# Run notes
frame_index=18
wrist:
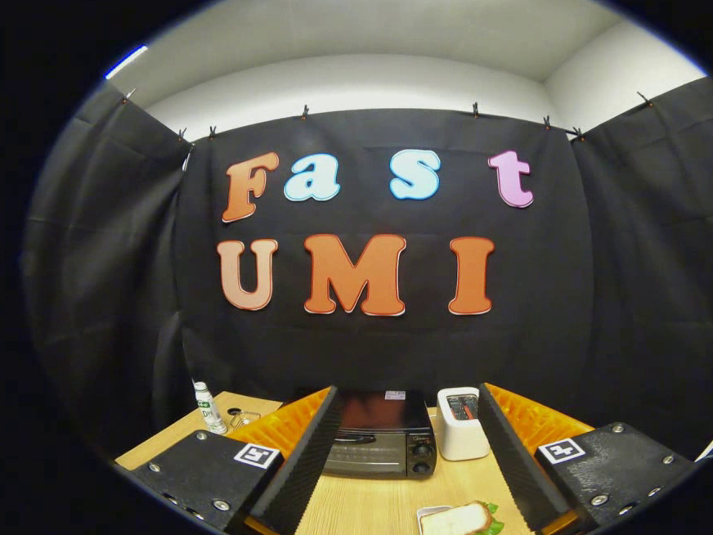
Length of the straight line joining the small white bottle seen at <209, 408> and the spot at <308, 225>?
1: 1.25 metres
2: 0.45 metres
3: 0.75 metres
3
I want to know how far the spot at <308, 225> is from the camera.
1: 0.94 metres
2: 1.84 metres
1
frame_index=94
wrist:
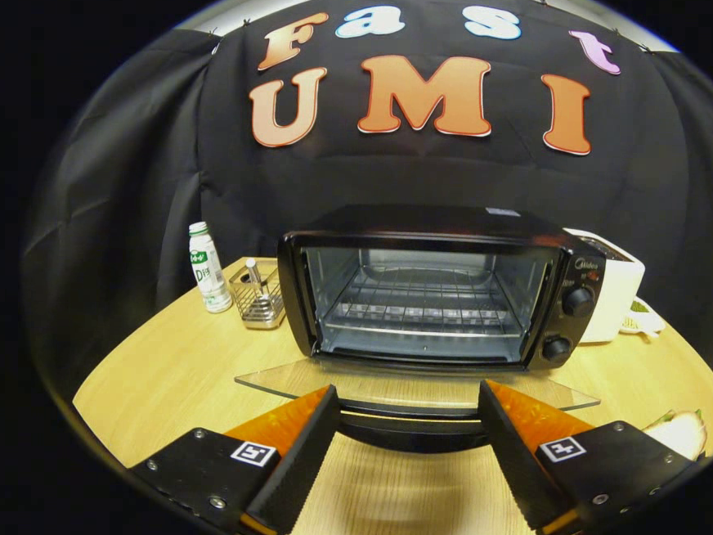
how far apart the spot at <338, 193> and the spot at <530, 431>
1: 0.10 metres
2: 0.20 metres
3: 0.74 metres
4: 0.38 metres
3
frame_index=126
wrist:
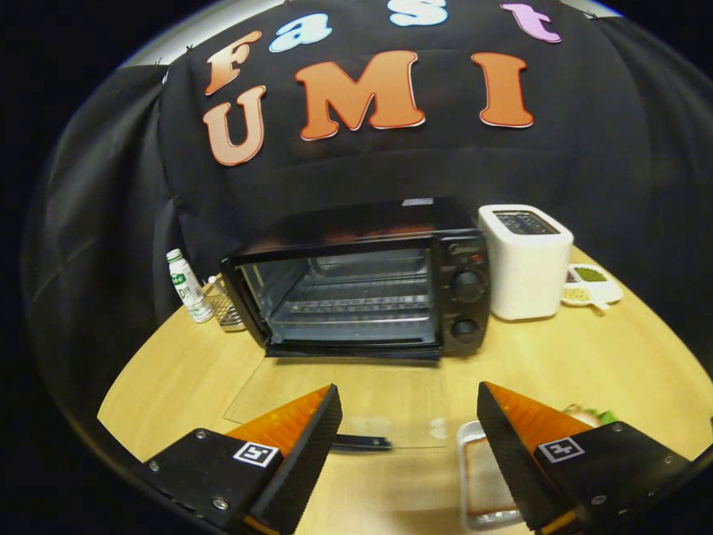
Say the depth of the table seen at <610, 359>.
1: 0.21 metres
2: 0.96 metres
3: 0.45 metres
1
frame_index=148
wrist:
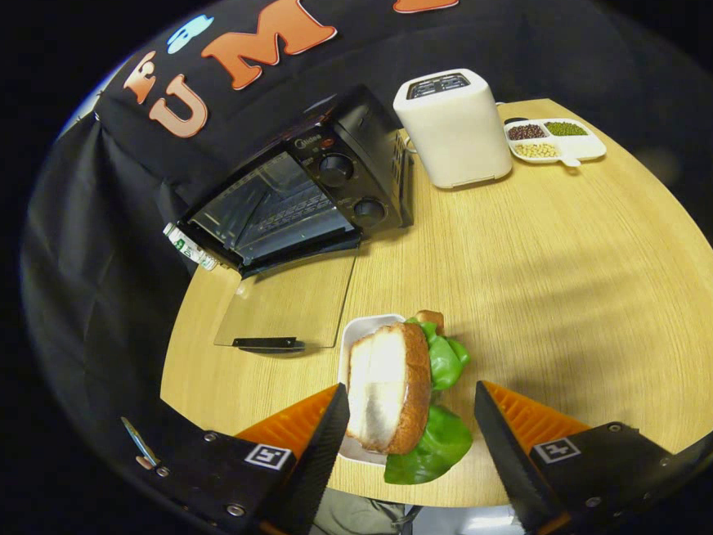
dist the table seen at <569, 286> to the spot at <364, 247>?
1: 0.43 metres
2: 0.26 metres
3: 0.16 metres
2
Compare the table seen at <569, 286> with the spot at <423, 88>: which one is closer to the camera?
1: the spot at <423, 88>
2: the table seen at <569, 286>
2
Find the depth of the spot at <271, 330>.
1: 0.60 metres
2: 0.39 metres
2
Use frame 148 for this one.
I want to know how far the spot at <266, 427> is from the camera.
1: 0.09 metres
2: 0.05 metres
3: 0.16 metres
1
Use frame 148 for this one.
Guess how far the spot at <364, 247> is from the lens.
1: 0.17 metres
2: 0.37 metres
2
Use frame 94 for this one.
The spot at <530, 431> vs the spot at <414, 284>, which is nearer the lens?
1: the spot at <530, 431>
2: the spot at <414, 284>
1
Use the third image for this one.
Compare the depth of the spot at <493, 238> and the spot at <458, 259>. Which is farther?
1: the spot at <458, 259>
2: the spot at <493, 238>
2
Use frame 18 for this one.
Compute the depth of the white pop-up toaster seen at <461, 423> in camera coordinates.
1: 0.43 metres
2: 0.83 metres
1
